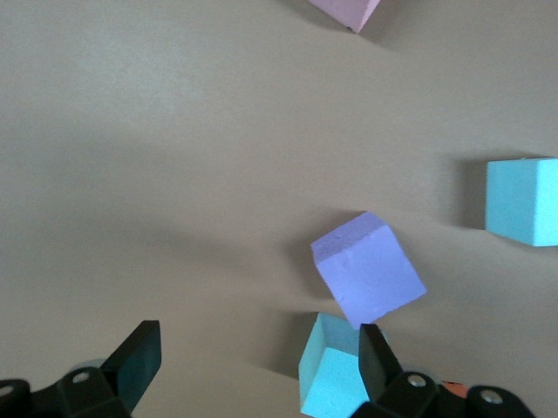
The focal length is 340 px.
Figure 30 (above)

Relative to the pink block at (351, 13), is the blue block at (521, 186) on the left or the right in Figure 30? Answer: Right
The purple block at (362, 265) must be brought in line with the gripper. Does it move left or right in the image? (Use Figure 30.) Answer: Left
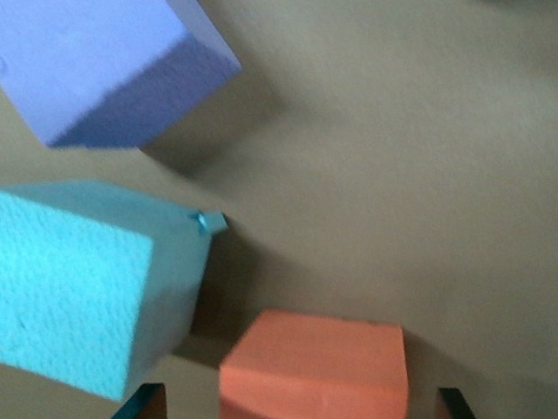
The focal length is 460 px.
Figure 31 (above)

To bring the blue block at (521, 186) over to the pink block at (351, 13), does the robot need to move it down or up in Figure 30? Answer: Up
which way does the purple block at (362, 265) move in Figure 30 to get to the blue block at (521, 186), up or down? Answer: Up
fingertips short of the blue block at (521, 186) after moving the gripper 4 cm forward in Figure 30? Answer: Yes
